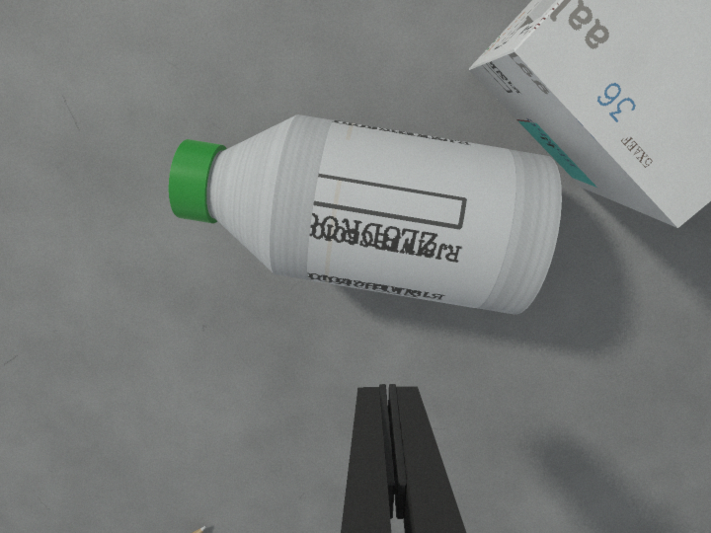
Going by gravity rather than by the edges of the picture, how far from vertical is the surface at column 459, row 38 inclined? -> Approximately 90°
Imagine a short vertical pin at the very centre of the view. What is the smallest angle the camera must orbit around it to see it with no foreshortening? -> Approximately 71°
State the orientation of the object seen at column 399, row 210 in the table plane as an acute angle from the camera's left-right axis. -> Approximately 9°
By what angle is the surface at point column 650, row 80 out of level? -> Approximately 0°
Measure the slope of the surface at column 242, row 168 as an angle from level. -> Approximately 44°
